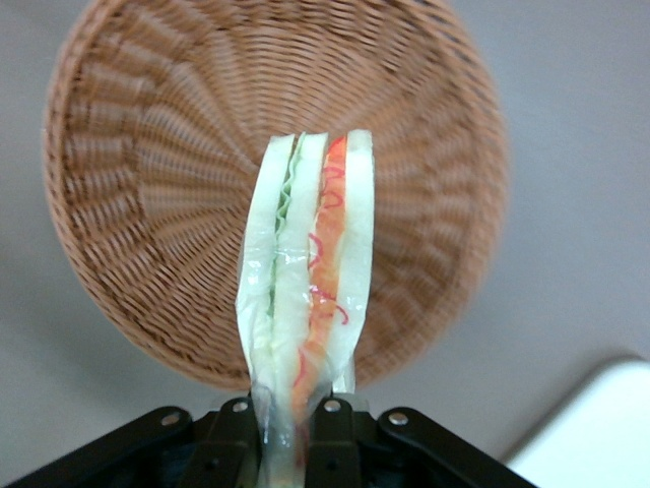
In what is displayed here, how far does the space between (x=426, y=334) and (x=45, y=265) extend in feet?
1.05

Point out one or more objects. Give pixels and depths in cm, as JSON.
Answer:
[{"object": "sandwich", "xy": [305, 286], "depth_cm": 14.1}]

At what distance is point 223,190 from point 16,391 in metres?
0.29

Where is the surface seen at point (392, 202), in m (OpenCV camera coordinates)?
(0.047, -0.033, 0.283)

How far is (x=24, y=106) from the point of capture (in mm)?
303

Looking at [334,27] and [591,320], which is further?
[591,320]

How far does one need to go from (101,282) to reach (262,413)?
0.21 meters

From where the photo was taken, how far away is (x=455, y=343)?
1.048 feet

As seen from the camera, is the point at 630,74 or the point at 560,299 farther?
the point at 560,299

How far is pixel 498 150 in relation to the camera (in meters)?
0.22

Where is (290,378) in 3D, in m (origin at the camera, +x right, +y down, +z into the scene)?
(-0.012, 0.042, 0.129)

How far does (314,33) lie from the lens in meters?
0.26

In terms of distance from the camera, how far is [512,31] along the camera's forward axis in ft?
0.85

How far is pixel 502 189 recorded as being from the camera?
228mm

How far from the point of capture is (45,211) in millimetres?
324

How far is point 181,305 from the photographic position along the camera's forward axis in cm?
30.6

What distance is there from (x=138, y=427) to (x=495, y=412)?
31.1cm

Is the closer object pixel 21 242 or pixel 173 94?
pixel 173 94
